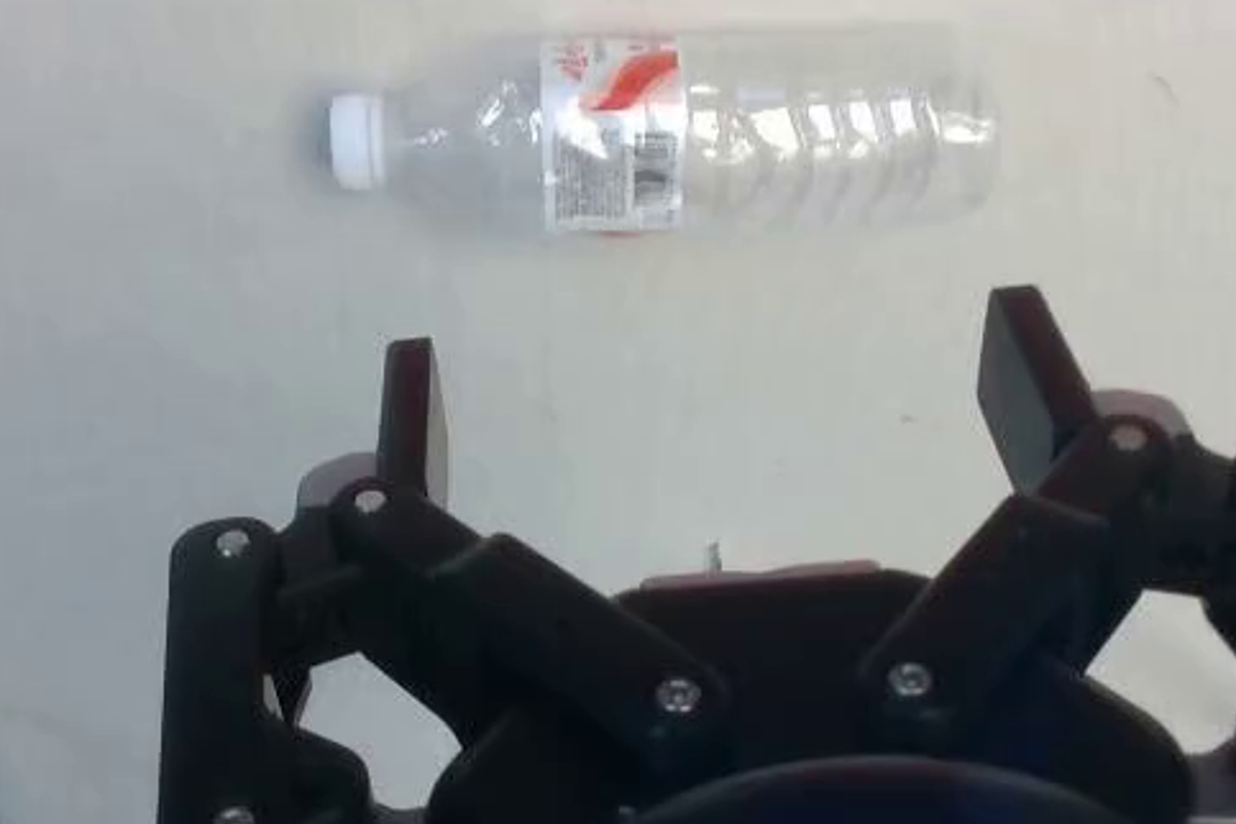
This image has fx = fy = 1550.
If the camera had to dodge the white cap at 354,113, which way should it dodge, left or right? right
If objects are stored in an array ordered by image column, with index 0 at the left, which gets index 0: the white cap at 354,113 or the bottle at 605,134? the white cap
